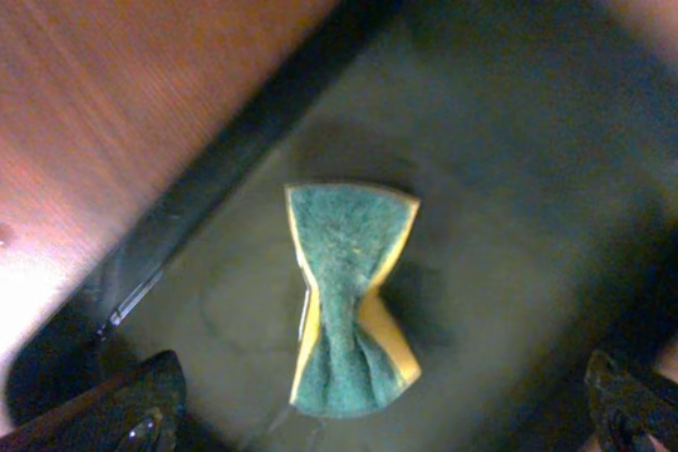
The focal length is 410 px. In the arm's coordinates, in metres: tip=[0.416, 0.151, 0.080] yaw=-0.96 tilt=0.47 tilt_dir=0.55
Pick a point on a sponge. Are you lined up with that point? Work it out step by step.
Sponge: at (349, 301)
Spot straight below the gripper: (379, 313)
Gap right in the image: about -0.012 m
Gap up in the image: about 0.006 m
Image right, in the arm's axes = (cos(yaw), sin(yaw)) = (cos(-0.96), sin(-0.96)) = (0.574, -0.819)
Image up, in the arm's axes = (-sin(yaw), cos(yaw)) = (0.819, 0.574)
Move = gap right * image right + gap up * image up = -0.012 * (0.574, -0.819) + 0.006 * (0.819, 0.574) = (-0.002, 0.013) m
Target = tip + move = (0.416, 0.151) + (-0.002, 0.013) = (0.414, 0.164) m
Length of the move = sqrt((-0.002)^2 + 0.013^2) = 0.013 m
Lined up (within 0.02 m)? 0.013 < 0.02, so yes
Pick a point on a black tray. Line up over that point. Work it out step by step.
Black tray: at (550, 150)
Spot straight below the gripper: (379, 313)
Gap right in the image: about 0.081 m
Gap up in the image: about 0.072 m
Image right, in the arm's axes = (cos(yaw), sin(yaw)) = (cos(-0.96), sin(-0.96)) = (0.574, -0.819)
Image up, in the arm's axes = (-sin(yaw), cos(yaw)) = (0.819, 0.574)
Move = gap right * image right + gap up * image up = 0.081 * (0.574, -0.819) + 0.072 * (0.819, 0.574) = (0.105, -0.025) m
Target = tip + move = (0.416, 0.151) + (0.105, -0.025) = (0.521, 0.126) m
Length of the move = sqrt(0.105^2 + (-0.025)^2) = 0.108 m
Lined up before moving (within 0.02 m)? 0.108 >= 0.02, so no
